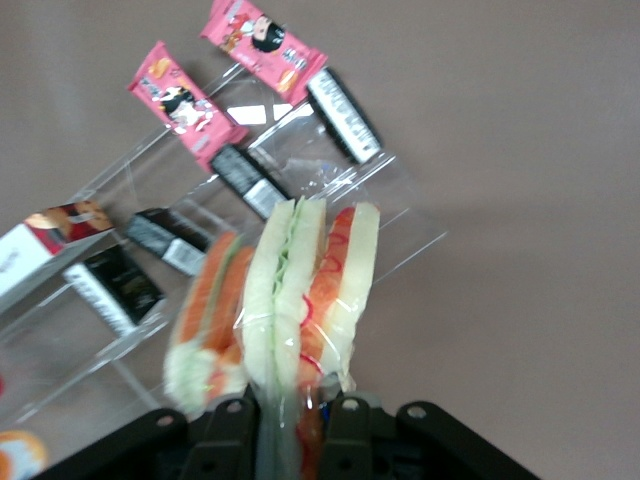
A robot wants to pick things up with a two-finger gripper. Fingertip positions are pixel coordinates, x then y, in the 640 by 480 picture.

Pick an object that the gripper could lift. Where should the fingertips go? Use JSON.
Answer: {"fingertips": [[315, 141], [368, 102]]}

